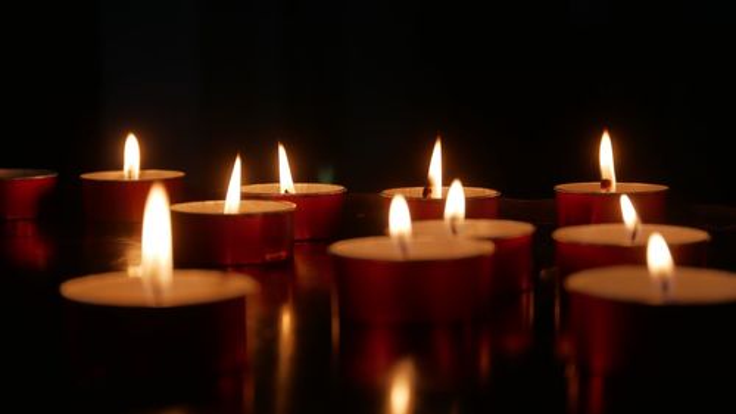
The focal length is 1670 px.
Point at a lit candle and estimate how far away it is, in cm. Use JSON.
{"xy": [158, 313], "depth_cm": 33.6}
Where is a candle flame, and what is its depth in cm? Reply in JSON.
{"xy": [156, 243], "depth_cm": 36.3}
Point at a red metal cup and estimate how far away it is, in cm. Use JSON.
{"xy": [233, 233], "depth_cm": 46.5}
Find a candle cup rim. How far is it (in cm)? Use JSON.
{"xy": [236, 293], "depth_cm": 35.0}
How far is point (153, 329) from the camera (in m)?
0.336
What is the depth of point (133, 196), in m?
0.567
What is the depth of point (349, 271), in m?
0.385
